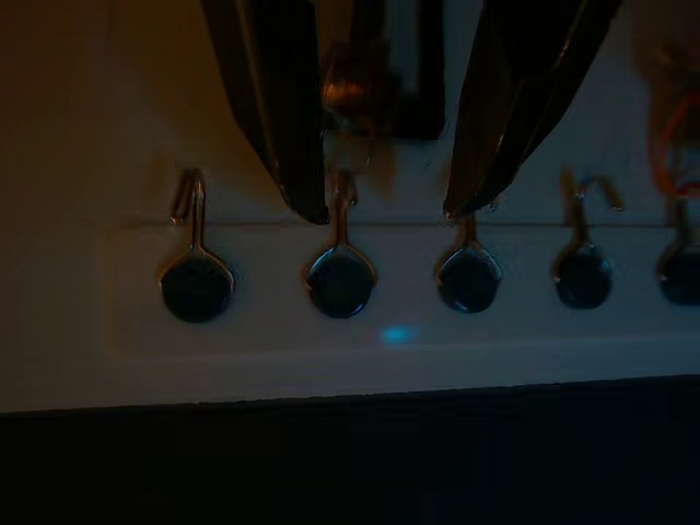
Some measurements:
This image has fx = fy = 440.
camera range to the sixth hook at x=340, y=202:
13.2 cm
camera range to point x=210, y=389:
12.8 cm
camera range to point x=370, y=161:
13.3 cm
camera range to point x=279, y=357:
13.0 cm
